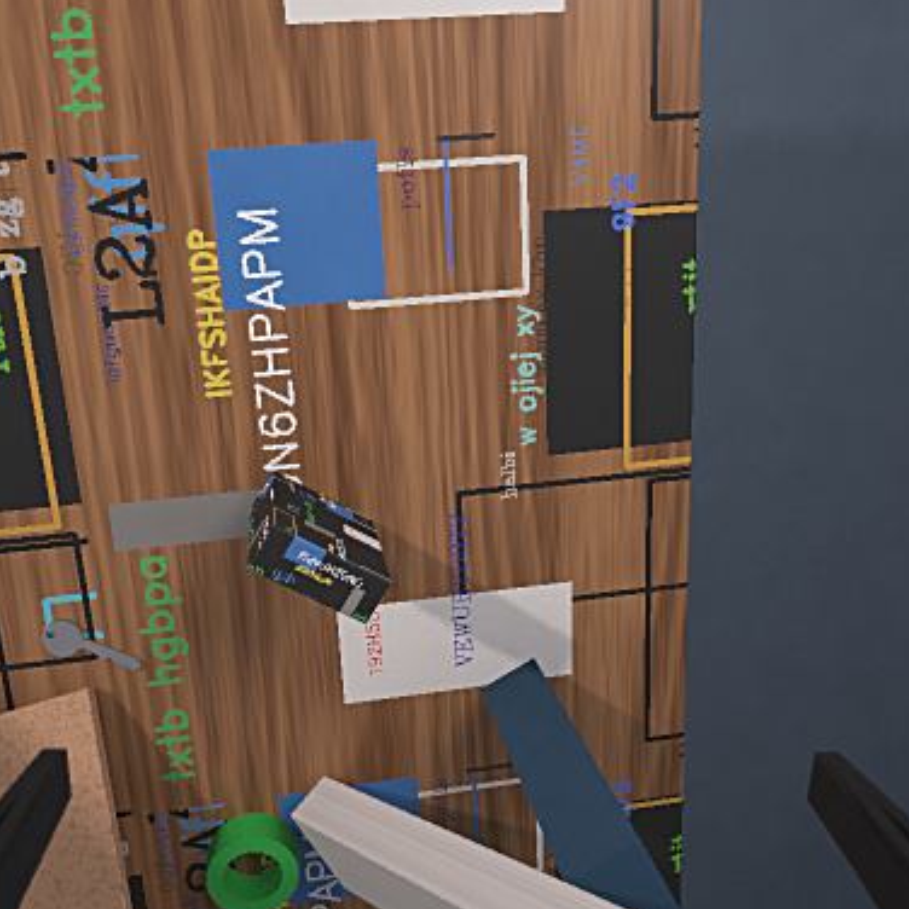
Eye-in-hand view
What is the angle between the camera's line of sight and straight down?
around 21°
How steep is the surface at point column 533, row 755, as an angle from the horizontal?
around 90°
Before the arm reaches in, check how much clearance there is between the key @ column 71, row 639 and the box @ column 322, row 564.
around 10.0 centimetres
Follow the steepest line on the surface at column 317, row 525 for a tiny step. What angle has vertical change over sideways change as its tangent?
around 90°
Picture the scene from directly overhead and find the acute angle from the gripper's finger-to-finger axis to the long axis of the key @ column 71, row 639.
around 17°
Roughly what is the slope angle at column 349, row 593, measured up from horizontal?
around 0°
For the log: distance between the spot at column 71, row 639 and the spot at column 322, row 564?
around 15.8 centimetres
